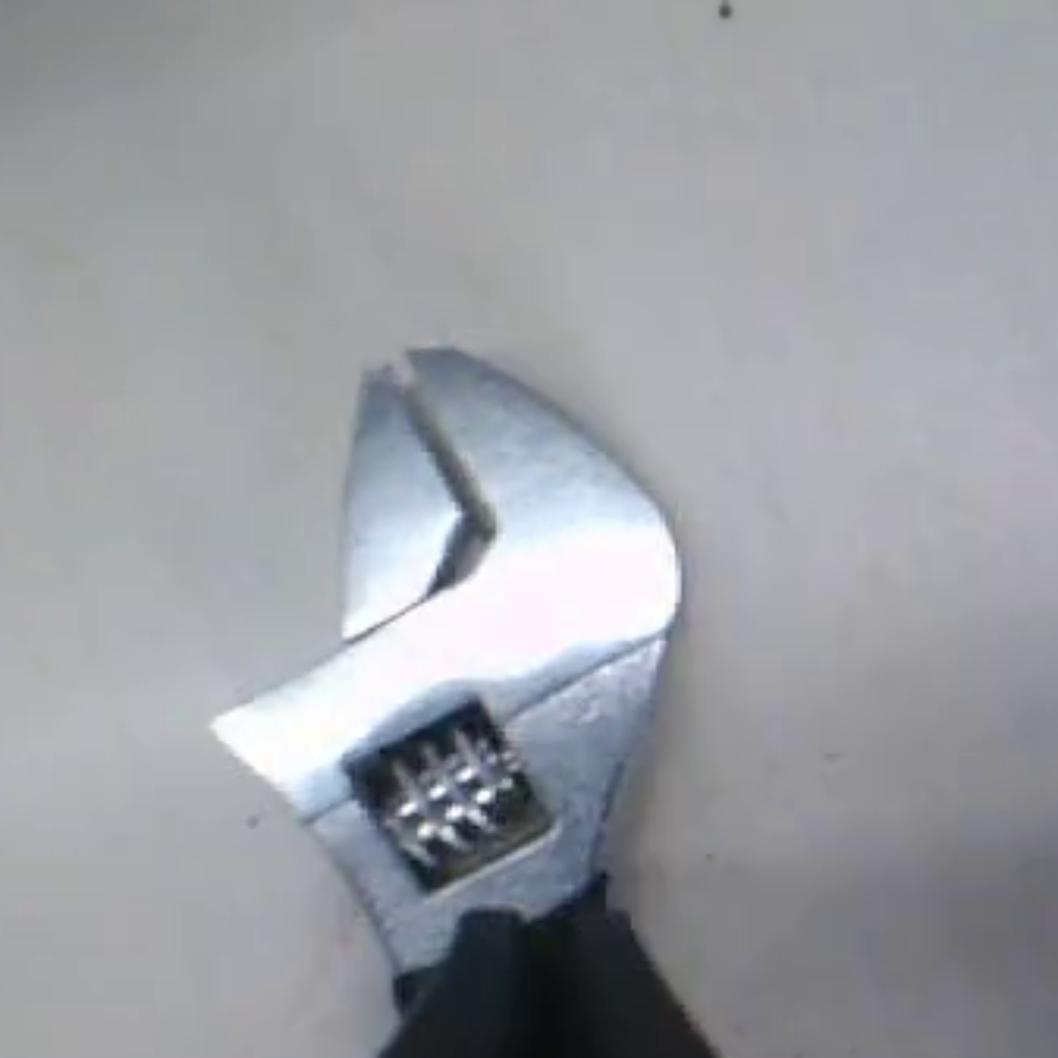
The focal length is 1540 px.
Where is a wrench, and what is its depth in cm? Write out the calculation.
Location: (475, 673)
Endpoints: (363, 903), (572, 422)
Apparent size = sqrt((572 - 363)**2 + (903 - 422)**2) = 524 px
Physical size ~ 5.3 cm
Distance from the camera = focal length * physical size / apparent size = 1540 * 5.3 / 524 = 15.6 cm
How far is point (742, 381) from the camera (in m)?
0.161
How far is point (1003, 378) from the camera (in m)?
0.157
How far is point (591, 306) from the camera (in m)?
0.163
